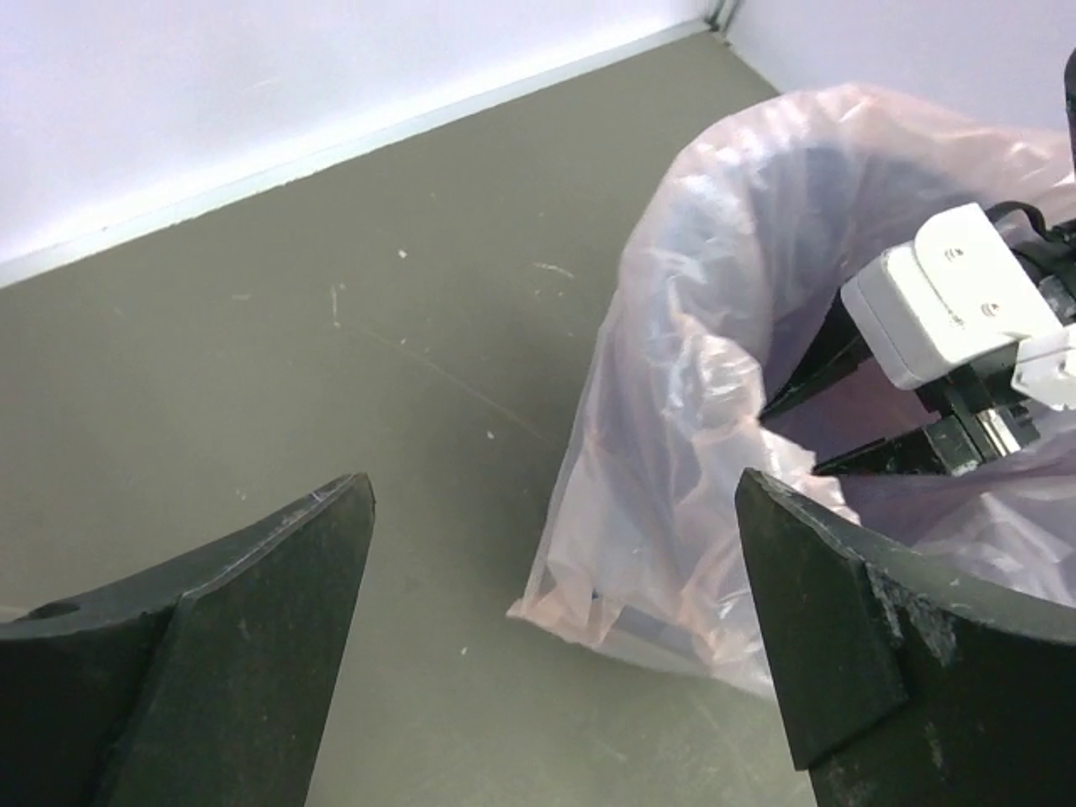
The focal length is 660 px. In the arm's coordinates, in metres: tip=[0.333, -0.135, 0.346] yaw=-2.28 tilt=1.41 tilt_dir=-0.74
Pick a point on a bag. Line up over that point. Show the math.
Bag: at (804, 184)
Spot straight below the gripper: (458, 684)
Offset right in the picture ≈ 0.128 m
Offset up in the picture ≈ 0.185 m
Picture right, in the arm's axes = (cos(yaw), sin(yaw)) = (cos(-2.28), sin(-2.28)) = (-0.651, -0.759)
Picture up, in the arm's axes = (-sin(yaw), cos(yaw)) = (0.759, -0.651)
Move = offset right × picture right + offset up × picture up = 0.128 × (-0.651, -0.759) + 0.185 × (0.759, -0.651) = (0.057, -0.218) m
New position = tip + move = (0.333, -0.135) + (0.057, -0.218) = (0.390, -0.353) m
Distance to move = √(0.057² + (-0.218)²) = 0.225 m
Lined up to begin with (within 0.02 m)? 0.225 ≥ 0.02, so no
